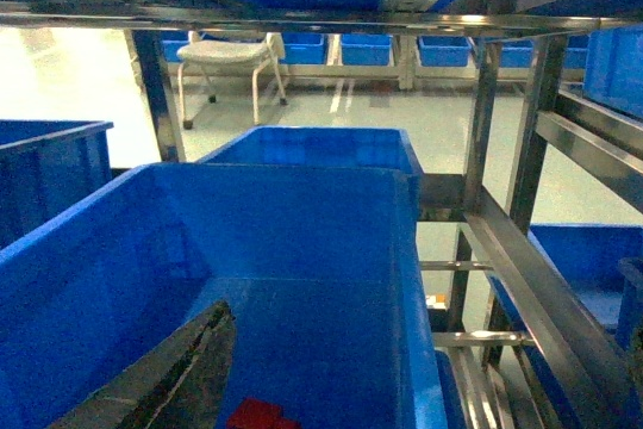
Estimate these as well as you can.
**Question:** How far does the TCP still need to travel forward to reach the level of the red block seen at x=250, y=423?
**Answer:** 17.1 centimeters

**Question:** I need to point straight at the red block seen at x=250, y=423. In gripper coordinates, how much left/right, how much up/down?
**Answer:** 12.4 centimeters left, then 27.2 centimeters down

